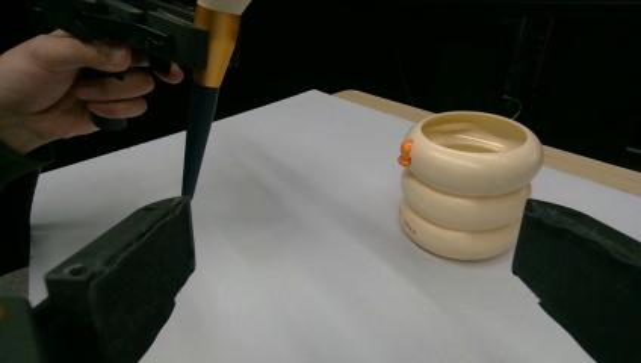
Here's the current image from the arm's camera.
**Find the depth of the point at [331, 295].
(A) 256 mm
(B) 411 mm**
A

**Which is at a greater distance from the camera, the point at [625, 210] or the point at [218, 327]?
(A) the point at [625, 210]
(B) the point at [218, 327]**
A

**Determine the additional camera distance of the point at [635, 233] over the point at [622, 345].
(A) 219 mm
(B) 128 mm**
A

